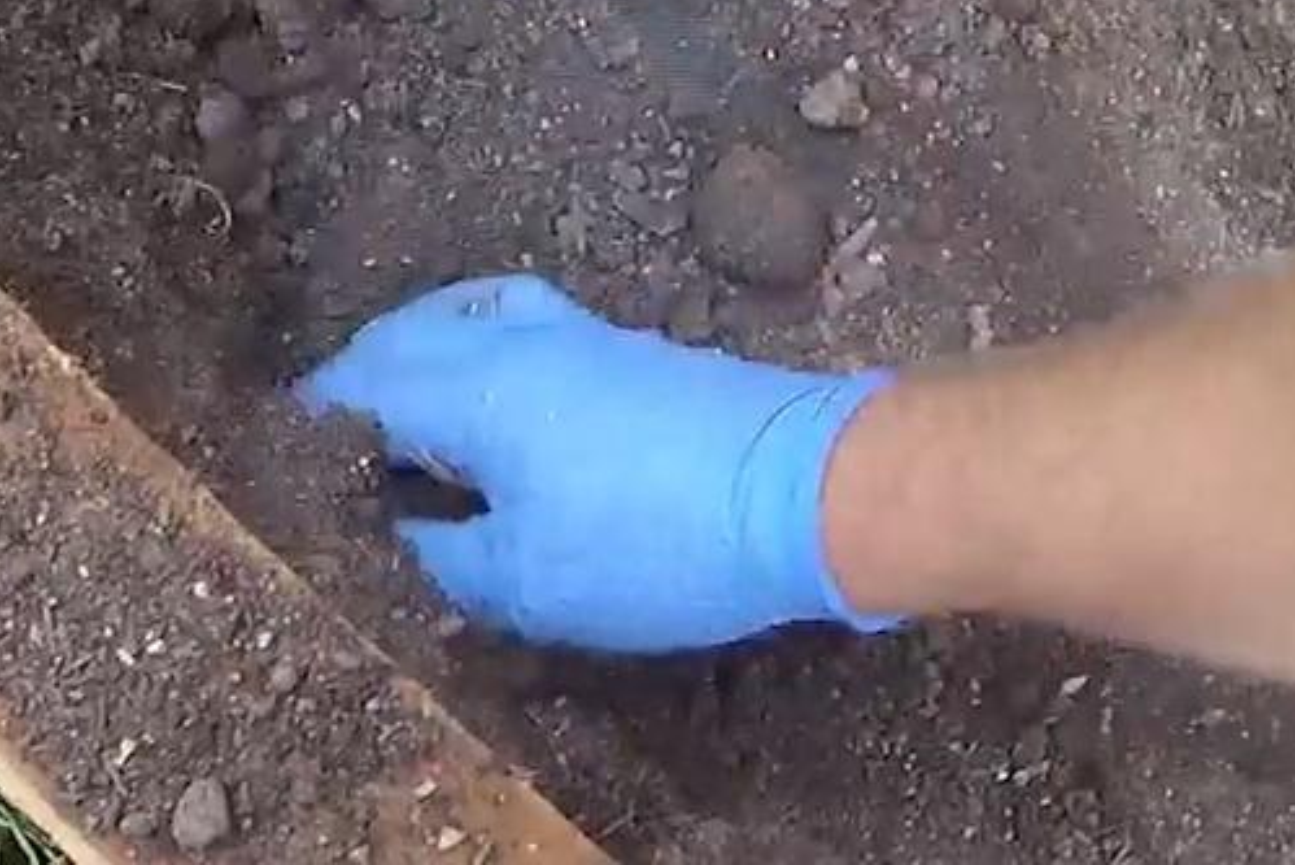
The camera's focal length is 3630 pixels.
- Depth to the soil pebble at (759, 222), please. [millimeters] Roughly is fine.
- 1155 millimeters
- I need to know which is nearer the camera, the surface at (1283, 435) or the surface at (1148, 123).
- The surface at (1283, 435)
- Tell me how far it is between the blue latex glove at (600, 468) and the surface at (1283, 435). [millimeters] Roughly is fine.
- 222 millimeters
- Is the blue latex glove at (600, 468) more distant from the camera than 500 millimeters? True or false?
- True
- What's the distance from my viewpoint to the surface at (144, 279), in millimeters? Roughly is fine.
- 1062 millimeters
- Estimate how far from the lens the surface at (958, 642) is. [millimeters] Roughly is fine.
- 1145 millimeters
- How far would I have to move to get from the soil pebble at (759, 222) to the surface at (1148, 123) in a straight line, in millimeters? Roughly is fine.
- 151 millimeters
